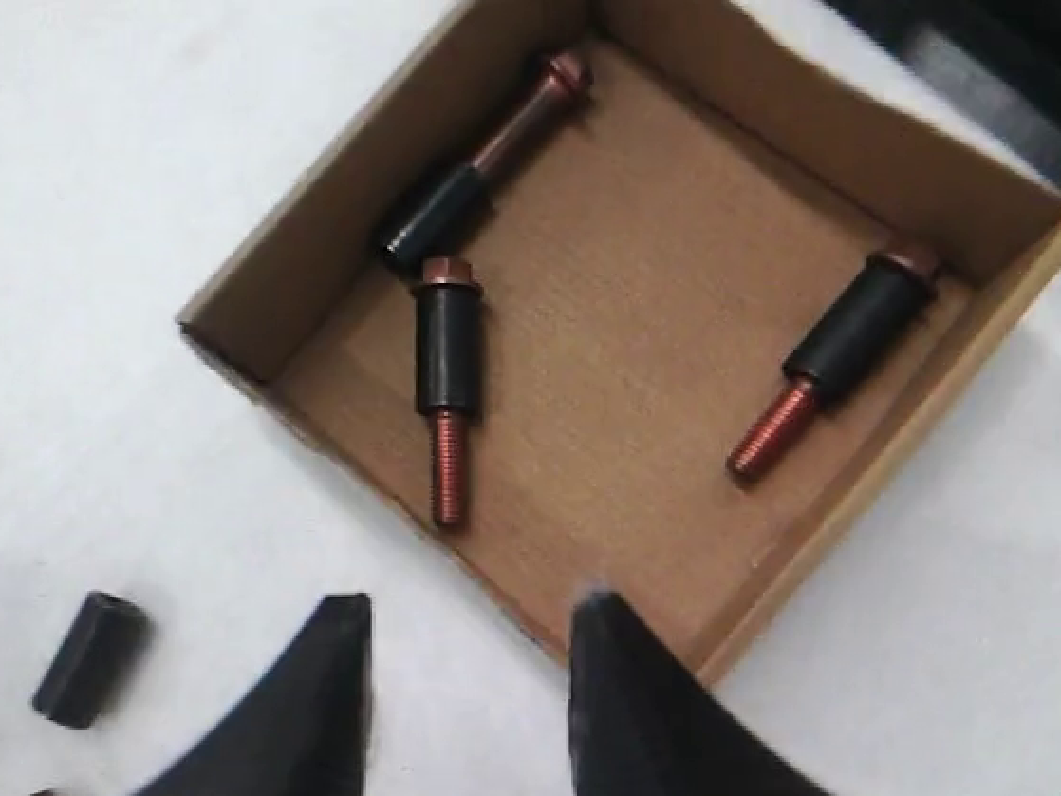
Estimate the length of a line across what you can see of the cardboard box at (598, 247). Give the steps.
Actual span ≈ 14.9 cm
Endpoints: (397, 76), (878, 487)
Apparent span = √((878 - 397)² + (487 - 76)²) = 633 px
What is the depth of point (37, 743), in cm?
26.8
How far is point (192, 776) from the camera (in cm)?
8.6
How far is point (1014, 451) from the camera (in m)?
0.249
